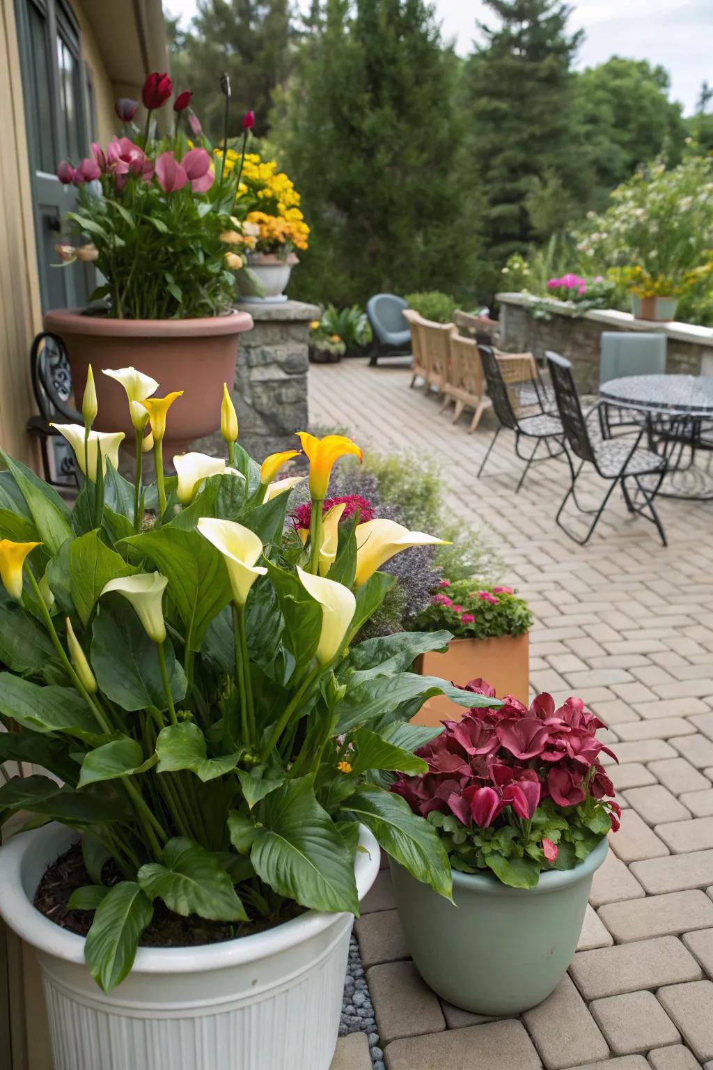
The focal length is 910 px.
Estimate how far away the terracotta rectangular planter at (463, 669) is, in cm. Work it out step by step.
Edge pixels: (421, 672), (529, 672)
Real span ≈ 32.2 cm
Span in the image = 529 - 421 = 108 px
Depth = focal length · real span / span in the image = 910 · 32.2 / 108 = 271.3 cm
